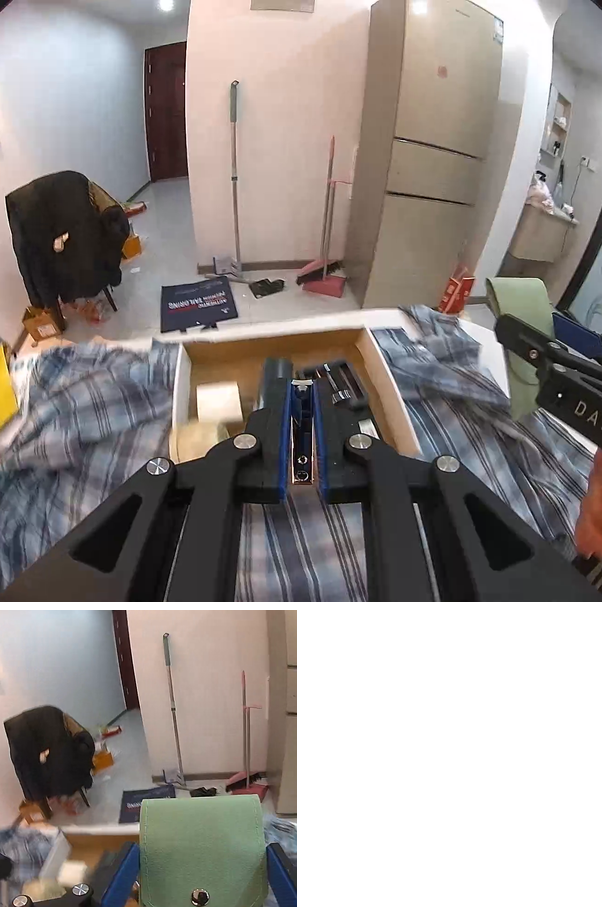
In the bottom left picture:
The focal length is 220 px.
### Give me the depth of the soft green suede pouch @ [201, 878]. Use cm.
10.1 centimeters

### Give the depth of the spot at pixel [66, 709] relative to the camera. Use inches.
108.7 inches

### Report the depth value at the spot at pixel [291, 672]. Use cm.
86.7 centimeters

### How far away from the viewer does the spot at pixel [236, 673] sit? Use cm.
137.1 centimeters

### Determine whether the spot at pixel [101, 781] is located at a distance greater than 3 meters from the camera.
no

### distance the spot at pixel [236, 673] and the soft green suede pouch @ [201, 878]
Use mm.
1531 millimeters

